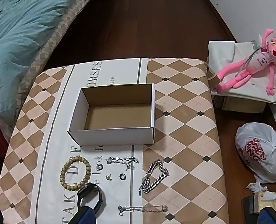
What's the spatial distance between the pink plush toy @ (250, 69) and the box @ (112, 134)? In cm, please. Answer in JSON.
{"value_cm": 79.7}
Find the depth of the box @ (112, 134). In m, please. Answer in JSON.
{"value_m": 0.394}
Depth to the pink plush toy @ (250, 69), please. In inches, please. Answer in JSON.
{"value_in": 33.2}
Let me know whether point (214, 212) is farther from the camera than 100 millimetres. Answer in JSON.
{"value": true}
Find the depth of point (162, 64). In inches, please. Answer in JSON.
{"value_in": 23.0}
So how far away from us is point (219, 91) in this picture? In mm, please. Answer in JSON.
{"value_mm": 786}
